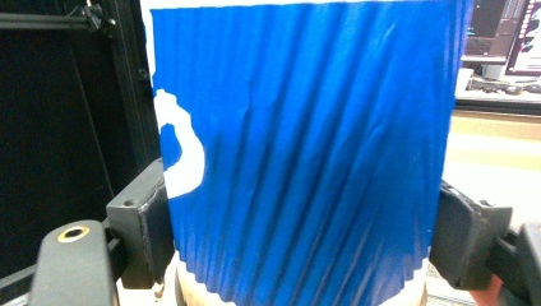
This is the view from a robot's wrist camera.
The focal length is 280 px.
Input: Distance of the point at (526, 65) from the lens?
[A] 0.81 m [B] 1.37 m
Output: B
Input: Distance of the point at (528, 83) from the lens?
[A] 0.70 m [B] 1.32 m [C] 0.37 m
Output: B
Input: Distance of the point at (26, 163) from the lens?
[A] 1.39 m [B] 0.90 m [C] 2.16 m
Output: B
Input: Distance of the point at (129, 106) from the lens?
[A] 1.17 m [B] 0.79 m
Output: A
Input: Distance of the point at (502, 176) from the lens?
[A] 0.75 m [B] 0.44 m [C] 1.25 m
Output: C
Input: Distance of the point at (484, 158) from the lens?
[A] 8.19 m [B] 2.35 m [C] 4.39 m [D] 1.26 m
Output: D
